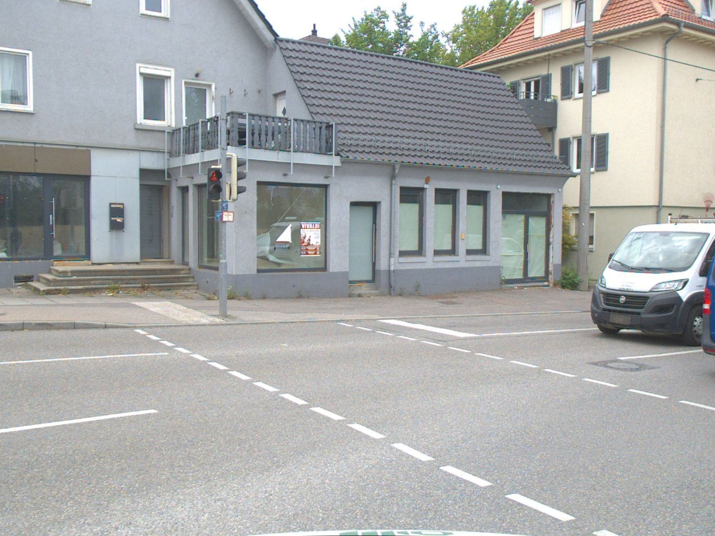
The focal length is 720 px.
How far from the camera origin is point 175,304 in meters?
16.1

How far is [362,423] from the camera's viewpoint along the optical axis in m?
6.68

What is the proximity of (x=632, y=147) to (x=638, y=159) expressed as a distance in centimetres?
53

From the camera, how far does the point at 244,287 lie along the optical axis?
17659 mm

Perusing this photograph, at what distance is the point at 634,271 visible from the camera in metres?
13.7

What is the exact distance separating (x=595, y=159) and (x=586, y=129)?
5251 millimetres

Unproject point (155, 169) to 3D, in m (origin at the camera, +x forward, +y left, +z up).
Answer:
(20.50, 5.73, 2.68)

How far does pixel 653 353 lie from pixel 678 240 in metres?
3.91

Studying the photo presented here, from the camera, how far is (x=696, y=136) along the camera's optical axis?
27.7 m

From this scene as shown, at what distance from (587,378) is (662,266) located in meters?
4.96

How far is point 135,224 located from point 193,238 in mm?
1783

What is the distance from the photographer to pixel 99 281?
18.3 meters

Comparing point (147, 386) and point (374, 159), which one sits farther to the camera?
point (374, 159)

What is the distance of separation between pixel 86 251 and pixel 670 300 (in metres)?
14.7

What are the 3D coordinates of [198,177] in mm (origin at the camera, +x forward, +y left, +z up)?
(19350, 4266, 2323)

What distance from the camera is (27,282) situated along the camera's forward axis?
1890 centimetres

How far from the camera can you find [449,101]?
23771mm

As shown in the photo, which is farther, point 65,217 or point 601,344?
point 65,217

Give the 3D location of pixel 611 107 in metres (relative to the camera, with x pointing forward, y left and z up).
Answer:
(27.97, -9.87, 5.93)

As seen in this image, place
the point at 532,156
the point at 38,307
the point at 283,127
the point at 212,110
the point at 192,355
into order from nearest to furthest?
the point at 192,355 → the point at 38,307 → the point at 283,127 → the point at 212,110 → the point at 532,156

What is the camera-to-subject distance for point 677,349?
1238 centimetres

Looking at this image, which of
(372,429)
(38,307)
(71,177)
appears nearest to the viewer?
(372,429)

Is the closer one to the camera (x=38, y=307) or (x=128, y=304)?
(x=38, y=307)
